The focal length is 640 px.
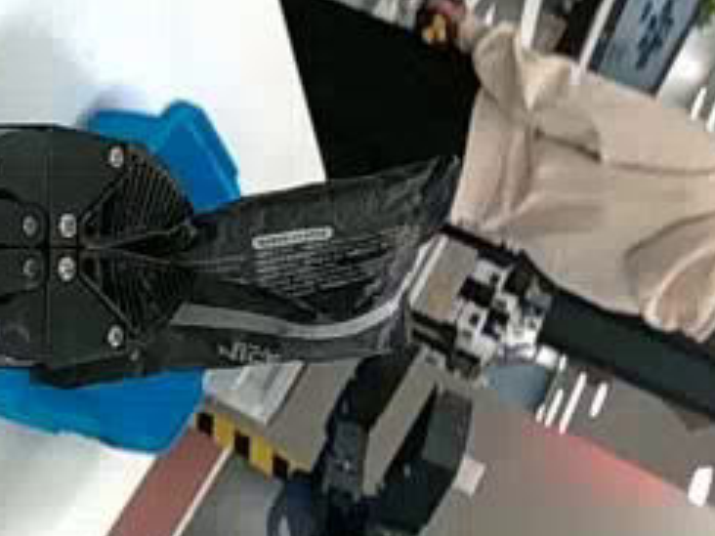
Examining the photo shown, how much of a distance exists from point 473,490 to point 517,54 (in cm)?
200.8

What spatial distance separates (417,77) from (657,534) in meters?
2.209

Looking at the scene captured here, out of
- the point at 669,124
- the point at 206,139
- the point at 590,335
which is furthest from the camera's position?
the point at 590,335

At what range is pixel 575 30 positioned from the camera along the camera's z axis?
1.536 meters

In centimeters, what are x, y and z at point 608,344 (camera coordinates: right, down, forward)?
(83.3, 25.3, 206.9)

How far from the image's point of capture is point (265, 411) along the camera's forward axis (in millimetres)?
2653

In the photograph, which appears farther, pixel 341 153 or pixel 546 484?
pixel 546 484

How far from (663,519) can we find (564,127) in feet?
6.924

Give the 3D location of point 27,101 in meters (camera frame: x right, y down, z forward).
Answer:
(-0.210, -0.107, 0.412)

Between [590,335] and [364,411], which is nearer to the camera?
[364,411]

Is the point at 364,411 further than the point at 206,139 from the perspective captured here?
No

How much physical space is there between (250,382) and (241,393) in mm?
58

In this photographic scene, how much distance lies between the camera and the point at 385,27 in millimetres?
1256

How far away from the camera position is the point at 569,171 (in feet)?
3.649

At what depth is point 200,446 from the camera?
3065 millimetres

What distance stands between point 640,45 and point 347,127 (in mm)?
966

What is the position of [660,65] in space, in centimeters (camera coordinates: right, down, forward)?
(86.4, -57.7, 173.5)

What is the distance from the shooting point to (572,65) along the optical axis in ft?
3.669

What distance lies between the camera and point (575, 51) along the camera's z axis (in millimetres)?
1545

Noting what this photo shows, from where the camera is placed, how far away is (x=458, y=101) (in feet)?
3.891

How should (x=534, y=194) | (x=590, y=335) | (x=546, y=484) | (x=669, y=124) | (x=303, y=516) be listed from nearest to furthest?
(x=303, y=516) < (x=669, y=124) < (x=534, y=194) < (x=590, y=335) < (x=546, y=484)

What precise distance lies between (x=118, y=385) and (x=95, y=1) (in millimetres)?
370

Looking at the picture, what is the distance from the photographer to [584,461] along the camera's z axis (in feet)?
8.623
